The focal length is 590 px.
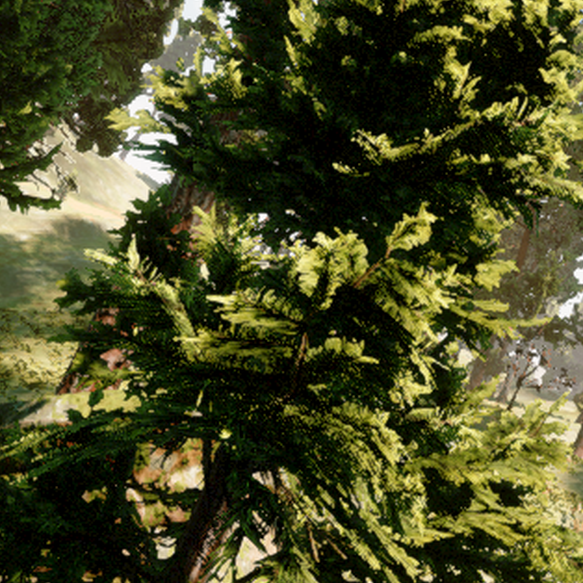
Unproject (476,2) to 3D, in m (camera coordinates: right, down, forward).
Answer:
(1.63, -2.55, 4.82)

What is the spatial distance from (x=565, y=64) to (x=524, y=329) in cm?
4007

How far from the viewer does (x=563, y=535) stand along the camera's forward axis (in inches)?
283

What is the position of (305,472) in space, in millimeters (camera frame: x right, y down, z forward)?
(148, 1498, 5340)

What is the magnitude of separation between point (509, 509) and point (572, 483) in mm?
19482

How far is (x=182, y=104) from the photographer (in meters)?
8.41

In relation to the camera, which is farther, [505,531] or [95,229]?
[95,229]

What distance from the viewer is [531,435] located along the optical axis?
26.6ft

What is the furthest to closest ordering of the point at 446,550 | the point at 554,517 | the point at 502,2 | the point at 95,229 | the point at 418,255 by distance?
the point at 95,229
the point at 554,517
the point at 446,550
the point at 418,255
the point at 502,2

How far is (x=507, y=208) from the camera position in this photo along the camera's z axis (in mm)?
5004

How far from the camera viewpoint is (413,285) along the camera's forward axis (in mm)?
3917

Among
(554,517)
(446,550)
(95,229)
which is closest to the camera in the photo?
(446,550)

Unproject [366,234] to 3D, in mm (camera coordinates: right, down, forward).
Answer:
(815, -630, 6202)

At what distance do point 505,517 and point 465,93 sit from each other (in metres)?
5.38

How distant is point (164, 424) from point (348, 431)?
6.17 feet

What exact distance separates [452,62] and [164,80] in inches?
240

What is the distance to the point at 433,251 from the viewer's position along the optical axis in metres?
5.70

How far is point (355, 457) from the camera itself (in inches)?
152

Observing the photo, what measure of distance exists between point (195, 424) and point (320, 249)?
2300 mm

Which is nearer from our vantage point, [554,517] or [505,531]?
[505,531]

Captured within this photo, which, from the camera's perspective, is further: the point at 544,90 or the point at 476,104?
the point at 476,104

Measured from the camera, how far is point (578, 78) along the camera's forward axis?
167 ft

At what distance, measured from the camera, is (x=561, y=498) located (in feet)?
72.2
